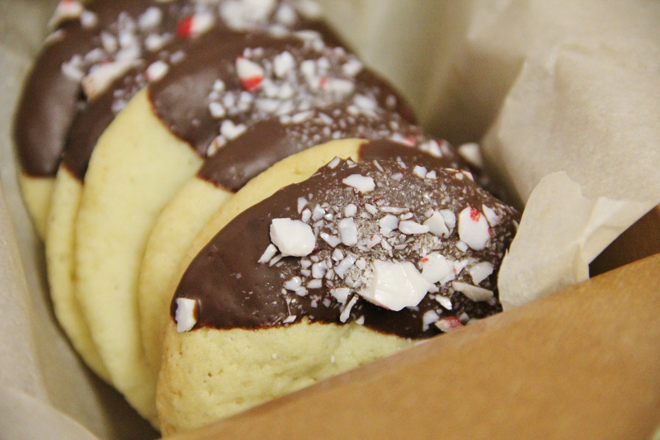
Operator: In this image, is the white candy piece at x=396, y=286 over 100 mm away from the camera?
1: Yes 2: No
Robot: 1
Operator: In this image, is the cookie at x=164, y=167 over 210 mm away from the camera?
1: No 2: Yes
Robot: 1
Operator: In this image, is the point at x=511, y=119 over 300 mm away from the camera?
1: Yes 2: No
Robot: 2
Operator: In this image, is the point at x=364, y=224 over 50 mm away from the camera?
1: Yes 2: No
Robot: 1
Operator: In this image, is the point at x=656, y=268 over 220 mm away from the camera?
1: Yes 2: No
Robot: 2
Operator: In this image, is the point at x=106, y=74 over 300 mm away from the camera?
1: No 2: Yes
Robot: 1
